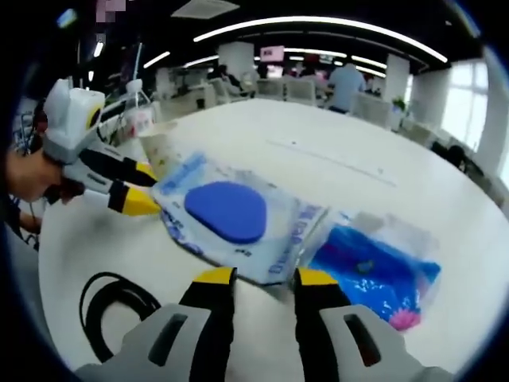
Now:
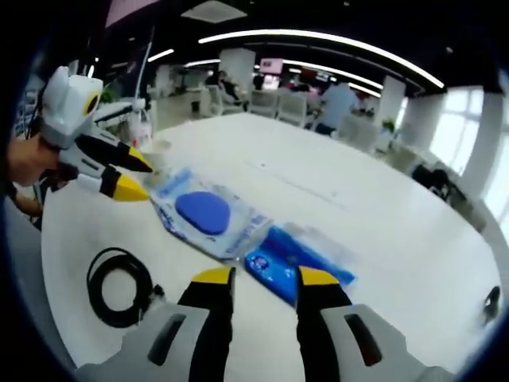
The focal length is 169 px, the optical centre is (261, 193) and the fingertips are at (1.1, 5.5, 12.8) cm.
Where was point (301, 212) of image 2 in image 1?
[355, 195]
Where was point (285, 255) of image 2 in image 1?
[354, 261]
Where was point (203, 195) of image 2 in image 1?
[224, 185]
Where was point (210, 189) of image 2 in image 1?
[232, 176]
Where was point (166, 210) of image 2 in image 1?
[172, 211]
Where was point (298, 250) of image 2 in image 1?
[376, 251]
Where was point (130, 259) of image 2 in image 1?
[127, 286]
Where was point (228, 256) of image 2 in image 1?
[276, 280]
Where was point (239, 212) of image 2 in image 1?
[280, 205]
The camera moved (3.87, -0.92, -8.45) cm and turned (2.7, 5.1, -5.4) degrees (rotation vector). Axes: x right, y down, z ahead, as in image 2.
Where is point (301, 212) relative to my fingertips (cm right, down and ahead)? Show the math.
Match in image 1: (355, 195)
Lens distortion: too large to triangulate
Depth ≈ 31.8 cm
Right of the camera = (x - centre x) * depth / focal length = (301 - 261) * 31.8 / 169 = 7.5 cm
Down from the camera = (y - centre y) * depth / focal length = (212 - 193) * 31.8 / 169 = 3.6 cm
From the fingertips = (right, down, depth) - fingertips = (7.5, 3.6, 31.8) - (1.1, 5.5, 12.8) = (6.4, -1.9, 19.0) cm
Between the fingers? no
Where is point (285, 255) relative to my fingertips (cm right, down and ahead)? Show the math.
Match in image 1: (354, 261)
Lens distortion: too large to triangulate
Depth ≈ 20.7 cm
Right of the camera ≈ 3.0 cm
Down from the camera ≈ 7.9 cm
From the fingertips = (right, down, depth) - fingertips = (3.0, 7.9, 20.7) - (1.1, 5.5, 12.8) = (1.9, 2.4, 7.9) cm
Between the fingers? no
